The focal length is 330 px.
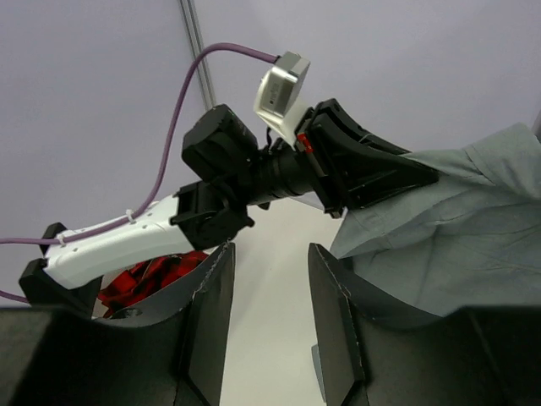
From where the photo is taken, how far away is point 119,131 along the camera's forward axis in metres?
0.874

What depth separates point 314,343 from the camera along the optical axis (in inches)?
28.46

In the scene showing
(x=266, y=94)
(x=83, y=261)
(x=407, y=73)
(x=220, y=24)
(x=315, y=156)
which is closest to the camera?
(x=266, y=94)

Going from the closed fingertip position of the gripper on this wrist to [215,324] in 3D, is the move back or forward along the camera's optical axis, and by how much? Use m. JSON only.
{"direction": "back", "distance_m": 0.050}

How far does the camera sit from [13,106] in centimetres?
67.0

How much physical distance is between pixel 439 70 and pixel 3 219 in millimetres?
969

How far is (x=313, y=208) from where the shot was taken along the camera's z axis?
3.462ft

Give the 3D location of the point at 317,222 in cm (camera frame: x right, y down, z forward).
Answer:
(13.2, 4.7, 100.6)

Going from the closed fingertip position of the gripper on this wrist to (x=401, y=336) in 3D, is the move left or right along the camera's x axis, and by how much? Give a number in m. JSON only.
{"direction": "right", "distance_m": 0.019}

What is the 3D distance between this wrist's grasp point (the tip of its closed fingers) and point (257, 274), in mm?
750

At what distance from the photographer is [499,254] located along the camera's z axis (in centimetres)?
32.6

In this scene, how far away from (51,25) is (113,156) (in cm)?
32.0

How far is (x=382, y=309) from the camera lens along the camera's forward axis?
2.92 inches

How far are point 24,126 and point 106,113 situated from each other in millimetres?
181

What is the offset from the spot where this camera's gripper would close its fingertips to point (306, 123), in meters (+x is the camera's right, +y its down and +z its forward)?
(0.030, -0.092, 0.142)

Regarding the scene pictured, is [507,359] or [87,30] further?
[87,30]

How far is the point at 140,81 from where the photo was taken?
0.874m

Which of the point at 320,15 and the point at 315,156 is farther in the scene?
the point at 320,15

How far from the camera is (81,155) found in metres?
0.815

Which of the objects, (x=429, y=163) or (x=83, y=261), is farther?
(x=83, y=261)

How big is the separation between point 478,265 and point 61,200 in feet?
2.890

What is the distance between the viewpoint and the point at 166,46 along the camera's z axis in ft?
2.949

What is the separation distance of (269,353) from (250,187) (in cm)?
49.5

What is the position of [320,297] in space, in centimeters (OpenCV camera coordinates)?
(1.5, 2.9, 10.7)

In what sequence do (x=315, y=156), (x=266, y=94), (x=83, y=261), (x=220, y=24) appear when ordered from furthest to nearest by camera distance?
(x=220, y=24) > (x=83, y=261) > (x=315, y=156) > (x=266, y=94)

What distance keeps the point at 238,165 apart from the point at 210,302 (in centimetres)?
25.4

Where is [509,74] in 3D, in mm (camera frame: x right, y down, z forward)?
(412, -232, 573)
